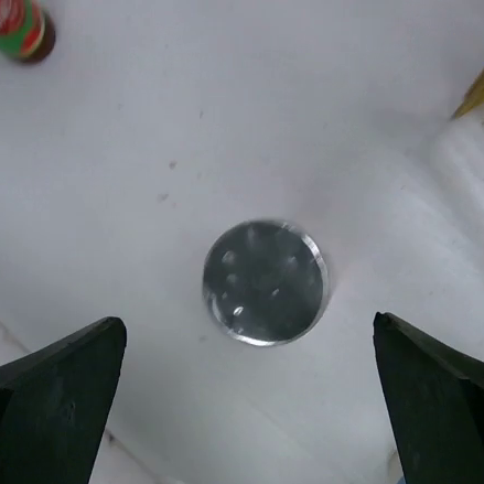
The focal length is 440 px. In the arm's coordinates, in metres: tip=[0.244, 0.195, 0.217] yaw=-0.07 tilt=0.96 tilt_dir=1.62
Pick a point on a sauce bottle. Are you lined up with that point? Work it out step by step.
Sauce bottle: at (17, 27)
Going straight down, the gripper lands at: (269, 318)
Offset right in the image ~ -0.209 m
Offset up in the image ~ 0.223 m
Image right, in the arm's axes = (cos(yaw), sin(yaw)) = (cos(-0.07), sin(-0.07)) = (0.998, -0.070)
Image up, in the arm's axes = (-sin(yaw), cos(yaw)) = (0.070, 0.998)
Move = offset right * image right + offset up * image up = -0.209 * (0.998, -0.070) + 0.223 * (0.070, 0.998) = (-0.193, 0.237) m
New position = tip + move = (0.244, 0.195) + (-0.193, 0.237) = (0.051, 0.432) m
Distance to move = sqrt((-0.193)**2 + 0.237**2) = 0.306 m
Lined up (within 0.02 m)? 0.306 >= 0.02, so no
